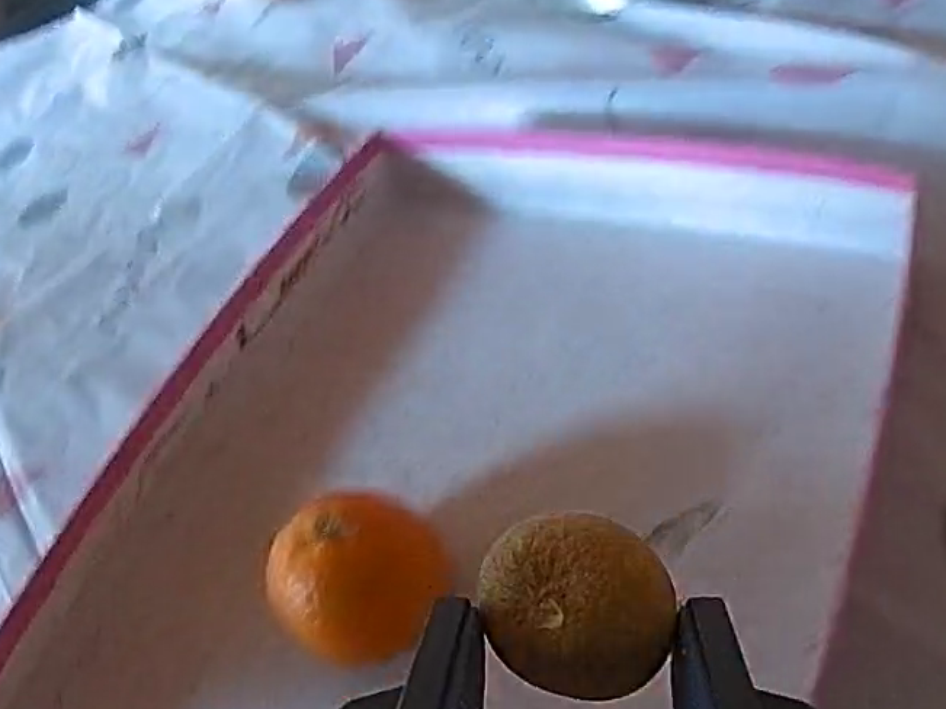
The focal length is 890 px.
Query: Which one's further back, the orange at (356, 574) or the small brownish fruit at (574, 593)? Tell me briefly.
Result: Probably the orange.
Query: Does the small brownish fruit at (574, 593) measure less than 0.06 meters from side to side?
Result: Yes.
